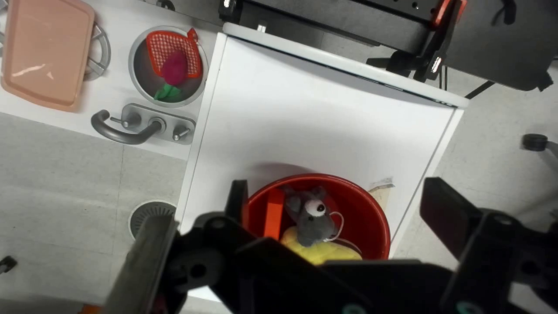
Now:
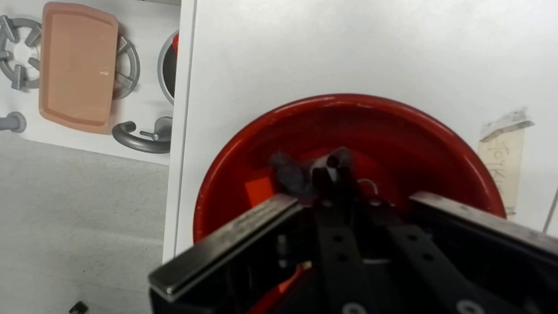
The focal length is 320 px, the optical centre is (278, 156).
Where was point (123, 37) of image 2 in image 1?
[97, 26]
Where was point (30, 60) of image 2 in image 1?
out of view
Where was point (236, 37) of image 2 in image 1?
[237, 116]
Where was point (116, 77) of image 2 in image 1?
[87, 62]
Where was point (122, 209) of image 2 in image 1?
[61, 170]
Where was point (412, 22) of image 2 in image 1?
[341, 124]
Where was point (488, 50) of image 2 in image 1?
[378, 145]
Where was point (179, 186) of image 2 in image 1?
[185, 200]
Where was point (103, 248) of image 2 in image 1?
[37, 206]
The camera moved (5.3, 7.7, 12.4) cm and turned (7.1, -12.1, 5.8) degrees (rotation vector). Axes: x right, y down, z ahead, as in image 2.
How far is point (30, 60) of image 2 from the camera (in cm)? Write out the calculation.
Match in image 1: out of view, so can't triangulate
Depth by eye ≈ 62.7 cm
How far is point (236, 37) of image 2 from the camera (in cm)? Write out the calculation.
Match in image 1: (237, 116)
Lens distortion: small
With the camera's turn undone = (237, 116) rotated by (-7.1, 12.1, -5.8) degrees = (303, 157)
Disparity in y = 157 - 37 = 120 px
Pixels from centre = 157 - 156 = 1 px
Depth = (focal length × move down - pixels from centre × move ahead) / disparity = (320 × 7.7 - 1 × 12.4) / 120 = (2464 - 12.4) / 120 = 2451.6 / 120 = 20.4 cm
